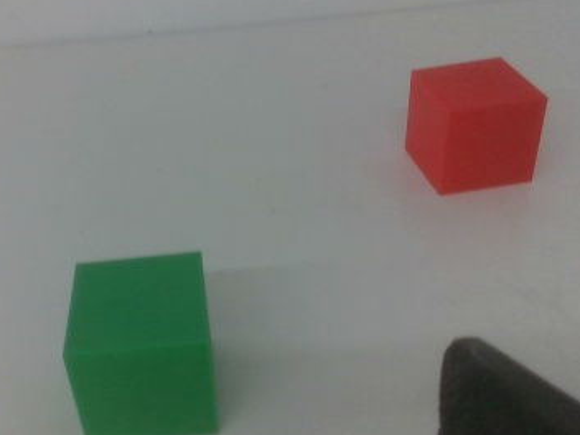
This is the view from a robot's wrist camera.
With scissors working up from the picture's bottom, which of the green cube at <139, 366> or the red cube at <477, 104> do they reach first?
the green cube

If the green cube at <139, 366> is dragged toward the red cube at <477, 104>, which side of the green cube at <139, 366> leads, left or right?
right

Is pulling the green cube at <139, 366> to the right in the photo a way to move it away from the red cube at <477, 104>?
no

